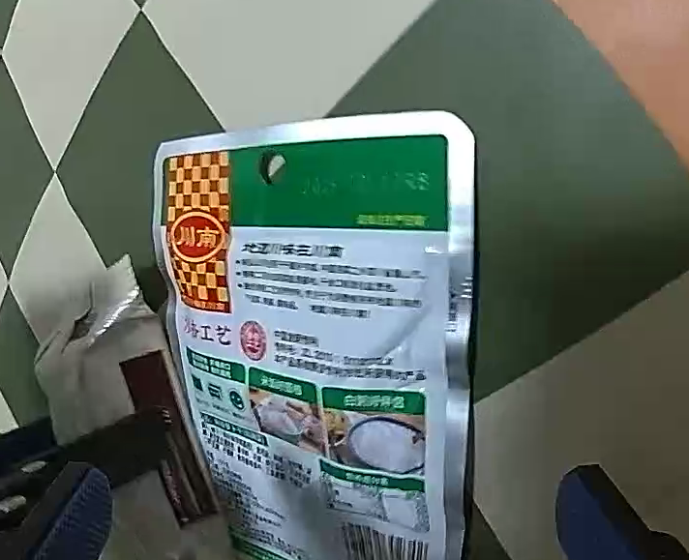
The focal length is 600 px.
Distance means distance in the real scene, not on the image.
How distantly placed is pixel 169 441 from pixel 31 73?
0.148 meters

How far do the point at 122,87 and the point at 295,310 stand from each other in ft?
0.298

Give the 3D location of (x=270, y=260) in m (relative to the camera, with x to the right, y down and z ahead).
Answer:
(-0.018, -0.005, 0.144)

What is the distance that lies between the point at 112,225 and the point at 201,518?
0.329 ft

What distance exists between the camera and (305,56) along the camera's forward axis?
130 mm

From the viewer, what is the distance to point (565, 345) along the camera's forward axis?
0.112 meters

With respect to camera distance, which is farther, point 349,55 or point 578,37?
point 349,55

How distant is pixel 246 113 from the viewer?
143 millimetres

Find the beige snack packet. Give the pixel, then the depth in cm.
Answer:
(104, 353), 16.9 cm

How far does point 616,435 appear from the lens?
0.358 feet

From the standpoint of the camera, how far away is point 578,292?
0.108 meters

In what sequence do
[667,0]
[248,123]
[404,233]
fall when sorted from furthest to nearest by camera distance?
[248,123], [404,233], [667,0]

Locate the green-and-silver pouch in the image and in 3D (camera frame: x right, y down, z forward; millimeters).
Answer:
(325, 374), at (-5, 23, 142)

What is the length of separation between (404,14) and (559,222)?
53 millimetres

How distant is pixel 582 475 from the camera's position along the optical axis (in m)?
0.097

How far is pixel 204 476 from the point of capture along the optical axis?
0.591ft

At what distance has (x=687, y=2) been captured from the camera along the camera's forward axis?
0.275 ft

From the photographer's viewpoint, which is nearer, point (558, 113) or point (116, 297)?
point (558, 113)

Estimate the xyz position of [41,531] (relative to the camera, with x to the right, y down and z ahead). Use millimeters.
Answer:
(-49, 40, 80)
